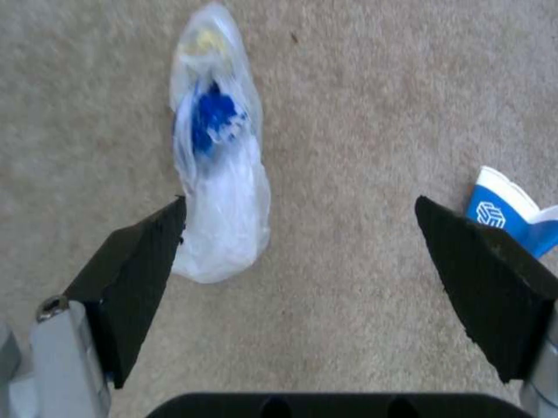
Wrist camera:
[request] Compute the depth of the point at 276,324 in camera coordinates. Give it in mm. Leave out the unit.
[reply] 240
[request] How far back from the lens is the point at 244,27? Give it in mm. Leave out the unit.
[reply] 275
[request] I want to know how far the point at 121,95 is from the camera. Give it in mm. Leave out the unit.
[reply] 233
